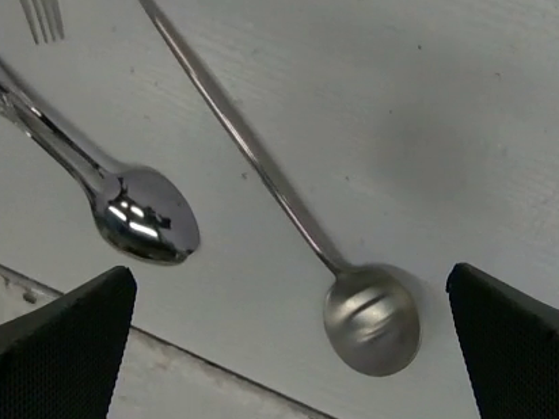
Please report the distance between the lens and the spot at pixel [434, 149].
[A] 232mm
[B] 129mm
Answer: [A] 232mm
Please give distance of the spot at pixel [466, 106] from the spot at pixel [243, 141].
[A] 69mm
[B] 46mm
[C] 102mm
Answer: [C] 102mm
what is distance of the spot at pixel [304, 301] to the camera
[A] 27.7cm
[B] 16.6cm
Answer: [A] 27.7cm
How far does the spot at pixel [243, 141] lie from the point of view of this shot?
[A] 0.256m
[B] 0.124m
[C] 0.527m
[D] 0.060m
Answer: [A] 0.256m
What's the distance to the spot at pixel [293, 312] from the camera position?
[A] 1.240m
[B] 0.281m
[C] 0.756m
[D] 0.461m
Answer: [B] 0.281m
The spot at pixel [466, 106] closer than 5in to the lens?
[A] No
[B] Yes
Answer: [A] No
